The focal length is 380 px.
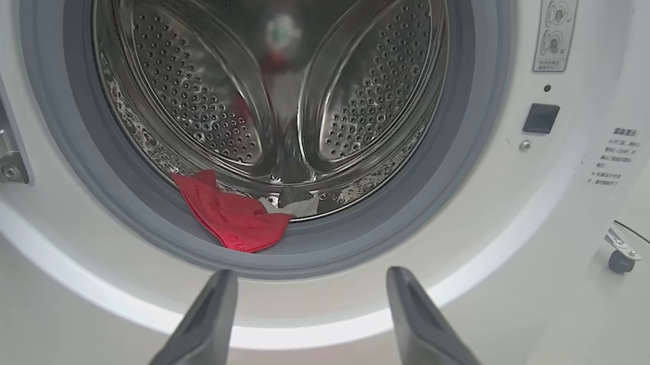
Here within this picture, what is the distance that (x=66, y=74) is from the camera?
0.24 m

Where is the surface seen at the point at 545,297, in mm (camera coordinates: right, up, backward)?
(201, -106, -346)

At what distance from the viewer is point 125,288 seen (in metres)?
0.32

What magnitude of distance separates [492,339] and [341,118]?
0.37 meters

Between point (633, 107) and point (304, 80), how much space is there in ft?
1.31

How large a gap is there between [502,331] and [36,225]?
0.42 metres

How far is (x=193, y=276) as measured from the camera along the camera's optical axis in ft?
1.07

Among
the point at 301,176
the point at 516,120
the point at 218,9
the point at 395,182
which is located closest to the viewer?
the point at 516,120

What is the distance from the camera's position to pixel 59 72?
23.9cm

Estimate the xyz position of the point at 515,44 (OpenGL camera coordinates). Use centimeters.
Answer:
(12.3, 8.9, -25.9)

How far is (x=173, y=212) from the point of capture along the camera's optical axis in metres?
0.32

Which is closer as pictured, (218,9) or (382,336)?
(382,336)

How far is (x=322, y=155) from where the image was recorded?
62.9 centimetres

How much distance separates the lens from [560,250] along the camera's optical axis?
320 millimetres

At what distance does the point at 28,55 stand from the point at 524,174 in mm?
355

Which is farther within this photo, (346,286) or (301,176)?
(301,176)

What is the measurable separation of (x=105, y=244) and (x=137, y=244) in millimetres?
25

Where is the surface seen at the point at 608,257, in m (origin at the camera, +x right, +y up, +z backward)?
(0.717, -0.191, -0.968)

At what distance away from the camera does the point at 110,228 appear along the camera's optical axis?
0.29 metres

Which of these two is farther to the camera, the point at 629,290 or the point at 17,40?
the point at 629,290

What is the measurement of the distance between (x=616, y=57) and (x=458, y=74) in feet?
0.32

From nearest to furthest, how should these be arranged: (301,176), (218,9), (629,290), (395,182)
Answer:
(395,182) → (218,9) → (301,176) → (629,290)

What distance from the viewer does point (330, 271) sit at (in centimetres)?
33.4
